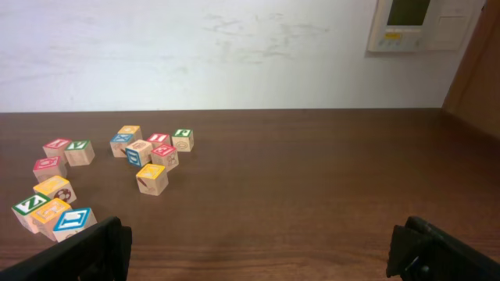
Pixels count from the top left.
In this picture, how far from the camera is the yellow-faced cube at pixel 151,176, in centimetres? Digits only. 34.9
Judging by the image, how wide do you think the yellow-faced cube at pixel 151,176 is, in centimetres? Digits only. 4.1
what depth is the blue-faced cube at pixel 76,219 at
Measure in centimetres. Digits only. 27.9
